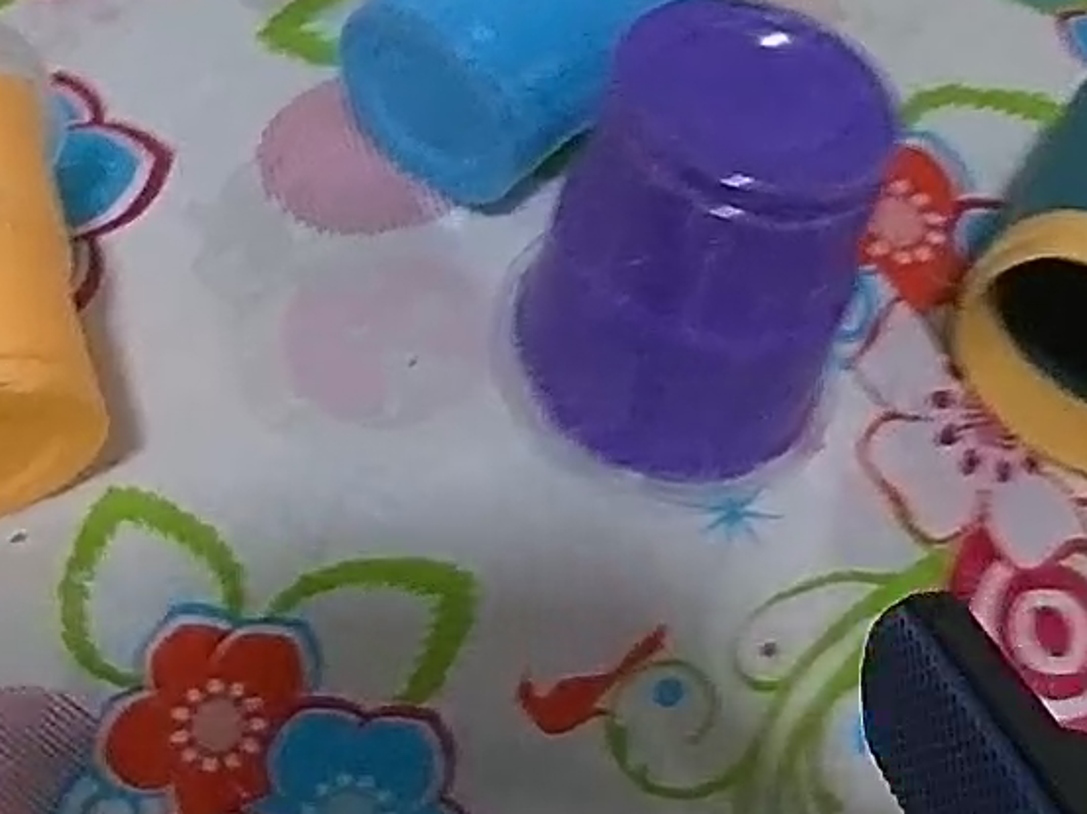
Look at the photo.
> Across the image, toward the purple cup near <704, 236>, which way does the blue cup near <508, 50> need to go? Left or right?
Right.
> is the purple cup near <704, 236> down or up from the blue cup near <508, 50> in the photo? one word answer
Down.
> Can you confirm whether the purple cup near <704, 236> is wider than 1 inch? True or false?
True.
